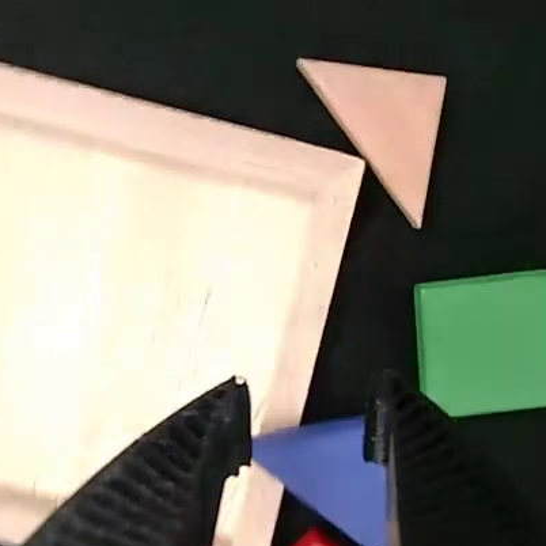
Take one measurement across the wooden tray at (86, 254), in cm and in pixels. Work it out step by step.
True size ≈ 12.7 cm
Edges: (2, 543), (114, 93)
Apparent size = √((114 - 2)² + (543 - 93)²) = 464 px
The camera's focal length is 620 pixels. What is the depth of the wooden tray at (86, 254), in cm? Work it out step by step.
Depth = focal length · true size / apparent size = 620 · 12.7 / 464 = 17.0 cm
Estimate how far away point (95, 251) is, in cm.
15.9
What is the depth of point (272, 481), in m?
0.171
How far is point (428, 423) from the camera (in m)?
0.113
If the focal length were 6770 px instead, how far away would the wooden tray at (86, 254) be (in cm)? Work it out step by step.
Depth = focal length · true size / apparent size = 6770 · 12.7 / 464 = 185.3 cm
